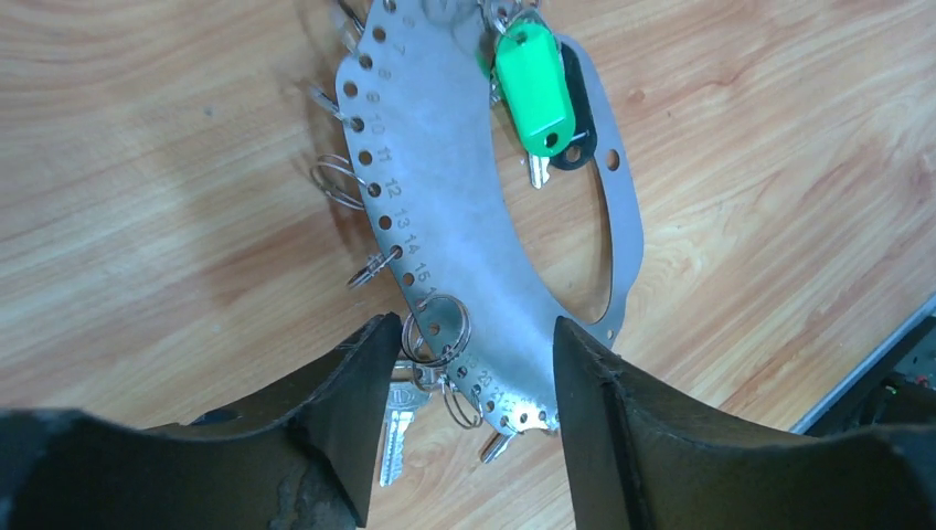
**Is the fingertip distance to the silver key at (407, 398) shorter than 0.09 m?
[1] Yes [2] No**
1

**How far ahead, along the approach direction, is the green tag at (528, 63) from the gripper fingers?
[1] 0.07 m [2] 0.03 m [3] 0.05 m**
1

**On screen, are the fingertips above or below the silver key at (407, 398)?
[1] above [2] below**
1

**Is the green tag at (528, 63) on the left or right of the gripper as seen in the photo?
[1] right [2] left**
1

